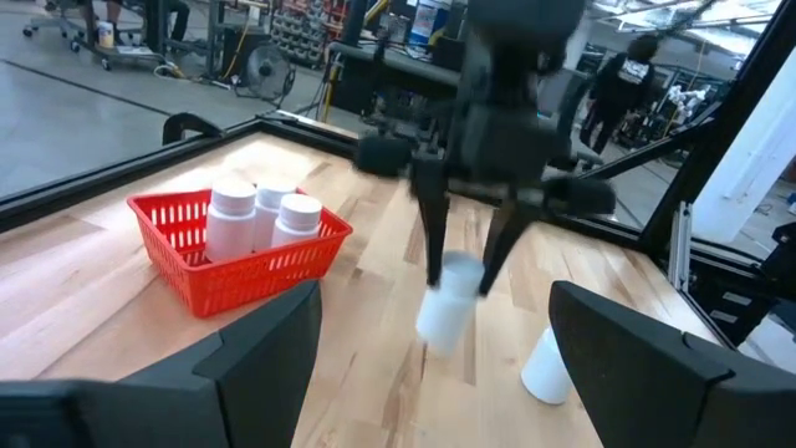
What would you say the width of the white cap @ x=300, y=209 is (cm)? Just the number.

3.4

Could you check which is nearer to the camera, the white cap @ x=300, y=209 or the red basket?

red basket

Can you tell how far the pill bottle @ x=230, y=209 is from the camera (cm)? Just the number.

33.5

